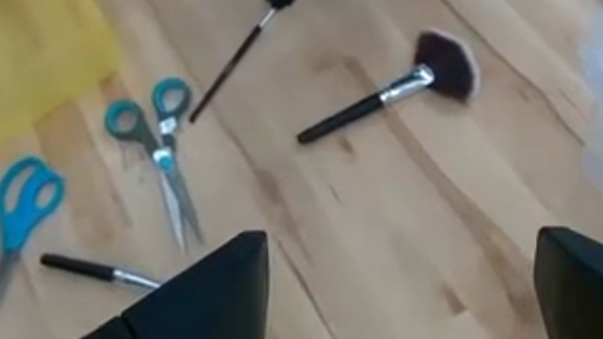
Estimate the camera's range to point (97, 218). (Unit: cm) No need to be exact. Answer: I'd estimate 53 centimetres.
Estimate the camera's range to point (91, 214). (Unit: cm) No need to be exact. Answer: I'd estimate 53 centimetres.
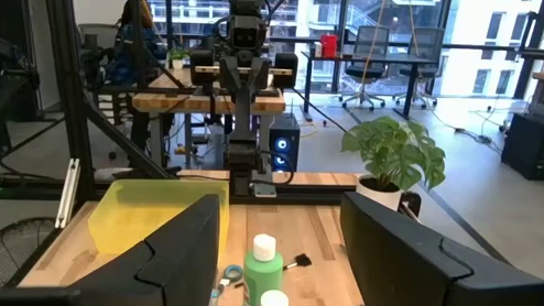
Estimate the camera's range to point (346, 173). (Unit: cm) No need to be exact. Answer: I'd estimate 102 centimetres.
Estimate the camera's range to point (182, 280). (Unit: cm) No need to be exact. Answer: I'd estimate 7 centimetres.
